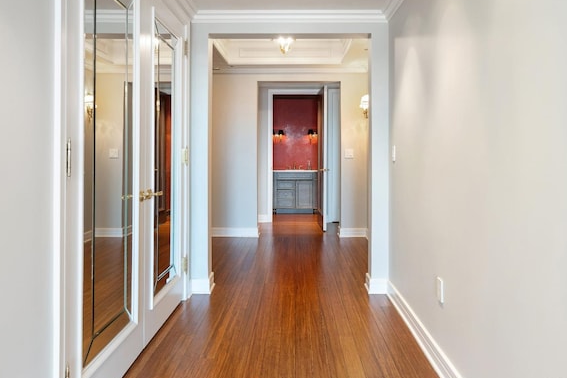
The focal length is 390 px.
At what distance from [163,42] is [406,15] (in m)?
1.65

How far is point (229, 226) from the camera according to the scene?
5.80 m

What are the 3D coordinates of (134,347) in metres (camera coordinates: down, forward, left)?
(0.84, 2.13, 0.79)

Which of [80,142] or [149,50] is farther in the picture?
[149,50]

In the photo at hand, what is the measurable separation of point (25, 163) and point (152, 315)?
145cm

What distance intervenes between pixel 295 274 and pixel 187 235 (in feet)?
3.98

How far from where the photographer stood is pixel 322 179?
6808mm

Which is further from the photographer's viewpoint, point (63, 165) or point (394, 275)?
point (394, 275)

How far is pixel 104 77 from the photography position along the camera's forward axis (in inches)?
71.7

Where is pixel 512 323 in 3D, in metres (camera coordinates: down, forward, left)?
(0.46, 1.32, -0.78)

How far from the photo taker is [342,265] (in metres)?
4.17

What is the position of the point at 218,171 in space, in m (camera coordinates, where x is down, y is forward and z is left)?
(-0.26, 5.75, 0.94)

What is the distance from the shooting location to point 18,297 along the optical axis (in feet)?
4.03

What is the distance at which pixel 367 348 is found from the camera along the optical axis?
2.29 metres

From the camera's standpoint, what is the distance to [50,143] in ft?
4.50

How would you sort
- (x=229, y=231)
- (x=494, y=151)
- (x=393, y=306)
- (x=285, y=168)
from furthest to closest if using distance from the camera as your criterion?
(x=285, y=168), (x=229, y=231), (x=393, y=306), (x=494, y=151)

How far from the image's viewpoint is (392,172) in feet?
10.1

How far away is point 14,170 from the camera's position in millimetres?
1195

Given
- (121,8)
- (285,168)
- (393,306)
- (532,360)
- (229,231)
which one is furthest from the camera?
(285,168)

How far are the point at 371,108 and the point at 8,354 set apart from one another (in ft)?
9.24

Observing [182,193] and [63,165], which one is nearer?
[63,165]

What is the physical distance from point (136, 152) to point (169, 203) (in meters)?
0.74

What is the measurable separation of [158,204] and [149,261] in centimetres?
39
